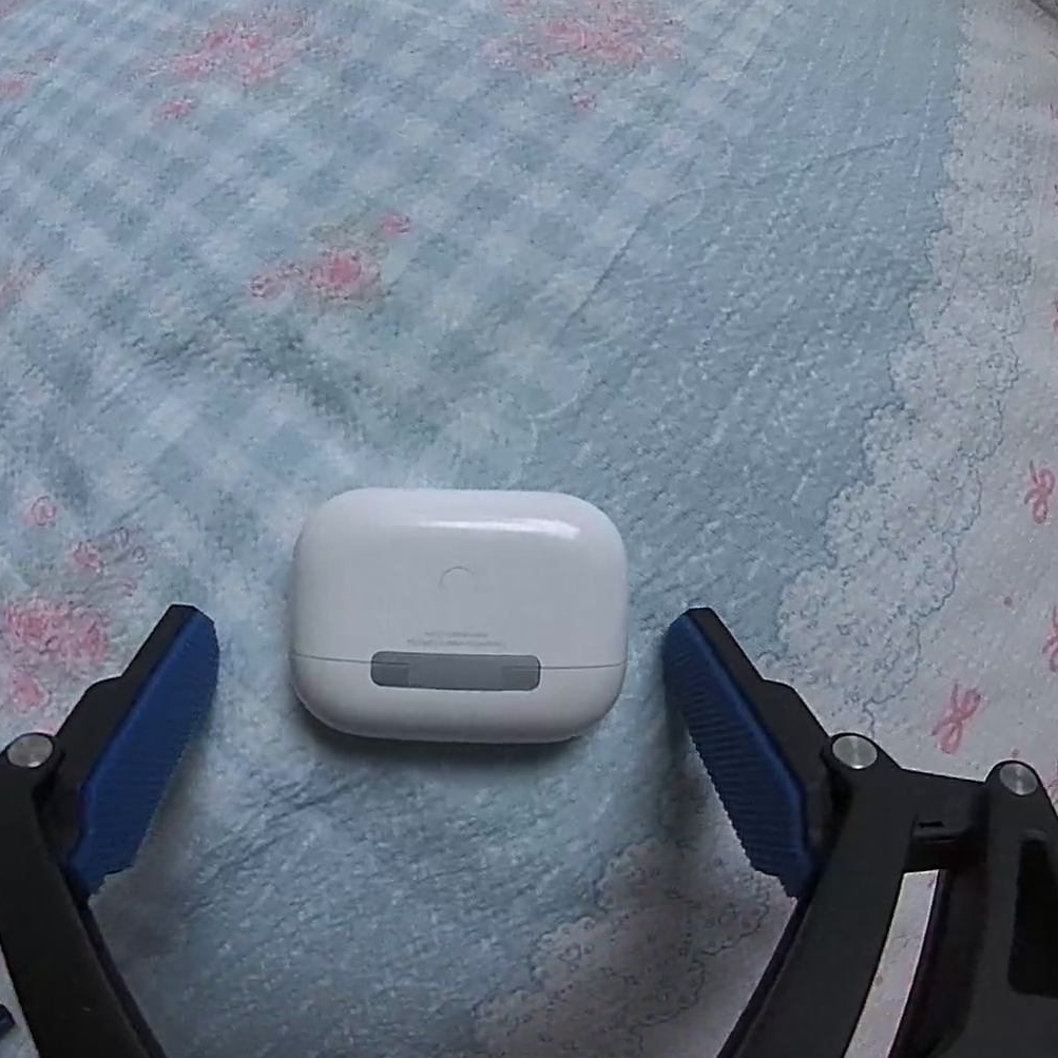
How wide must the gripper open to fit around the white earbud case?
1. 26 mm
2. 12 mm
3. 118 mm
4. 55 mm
4
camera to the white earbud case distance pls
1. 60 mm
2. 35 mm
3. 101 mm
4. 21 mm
3
